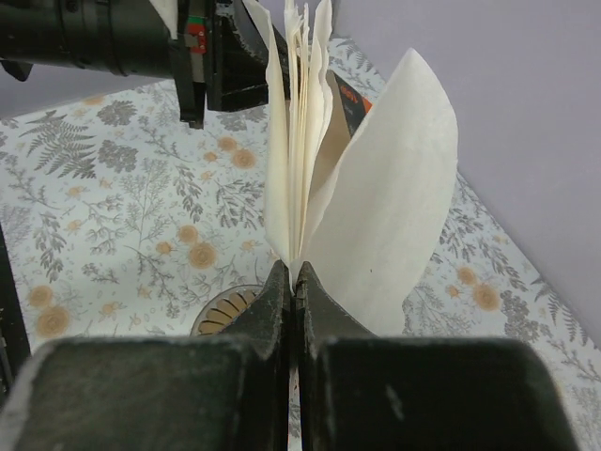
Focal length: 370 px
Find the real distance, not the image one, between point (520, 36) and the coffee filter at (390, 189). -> around 0.493 metres
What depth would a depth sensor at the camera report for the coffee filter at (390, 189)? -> around 0.154 metres
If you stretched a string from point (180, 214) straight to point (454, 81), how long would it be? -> around 0.495 metres
